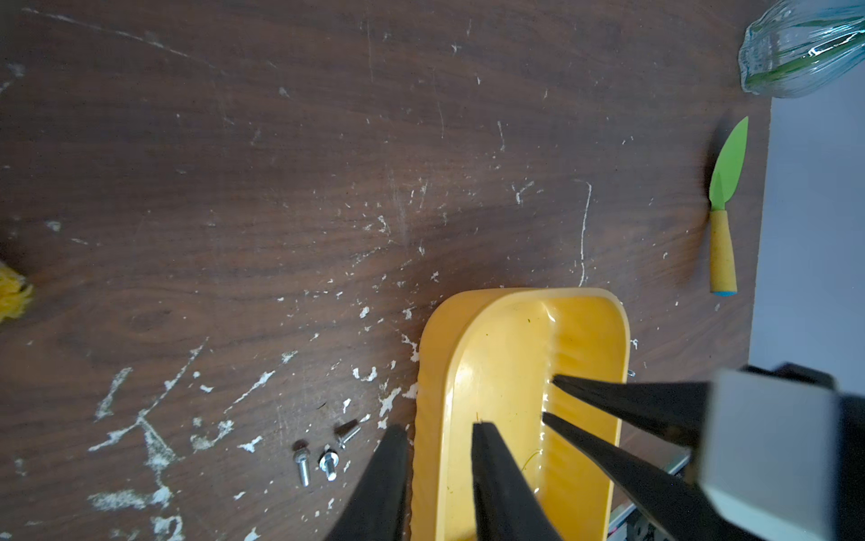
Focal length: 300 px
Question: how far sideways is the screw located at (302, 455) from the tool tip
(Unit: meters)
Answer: 0.083m to the left

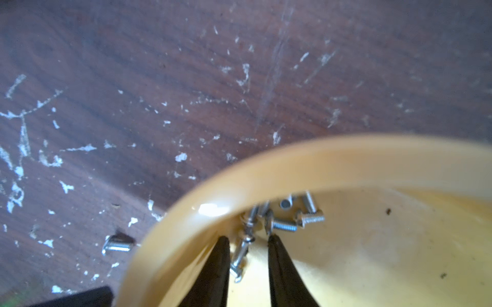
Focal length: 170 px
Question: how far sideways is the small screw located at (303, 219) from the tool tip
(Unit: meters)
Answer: 0.029m to the right

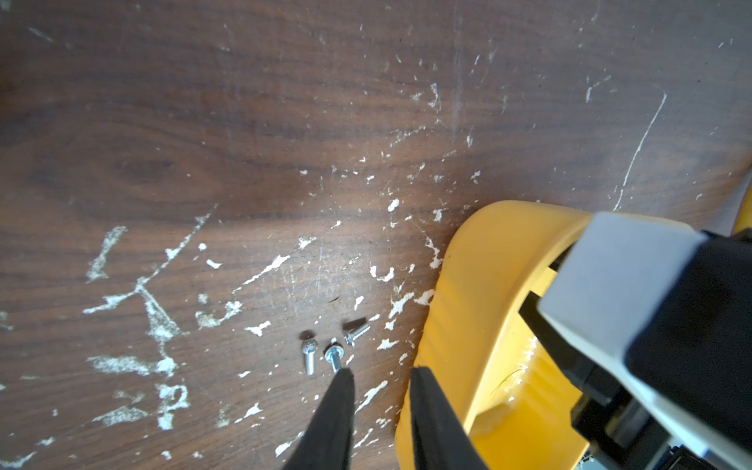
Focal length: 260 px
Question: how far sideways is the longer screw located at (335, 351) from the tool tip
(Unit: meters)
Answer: 0.027m to the left

